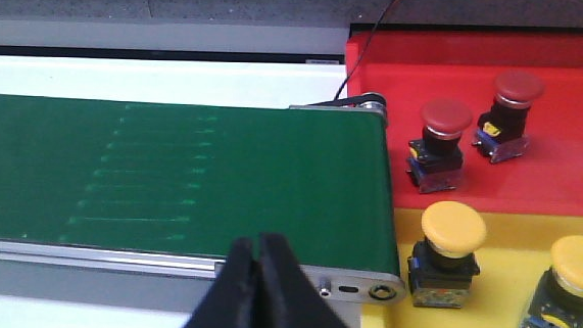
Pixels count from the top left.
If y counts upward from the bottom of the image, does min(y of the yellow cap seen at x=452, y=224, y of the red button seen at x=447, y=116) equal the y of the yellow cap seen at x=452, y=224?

Yes.

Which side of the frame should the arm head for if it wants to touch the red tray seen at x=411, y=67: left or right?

Right.

